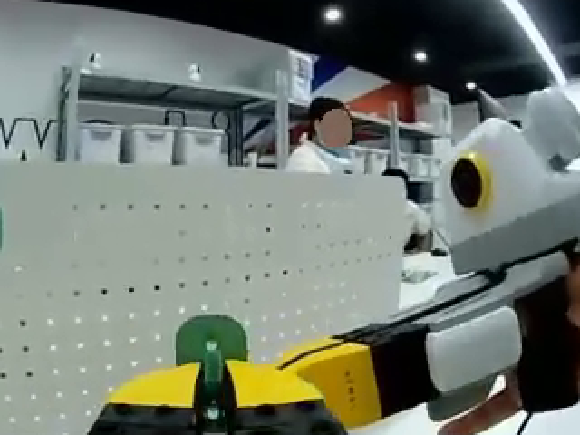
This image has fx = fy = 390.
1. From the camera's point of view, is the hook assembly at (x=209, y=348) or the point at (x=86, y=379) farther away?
The point at (x=86, y=379).
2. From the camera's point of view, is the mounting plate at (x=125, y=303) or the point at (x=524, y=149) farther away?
The mounting plate at (x=125, y=303).
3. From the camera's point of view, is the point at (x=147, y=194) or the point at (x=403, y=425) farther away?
The point at (x=403, y=425).
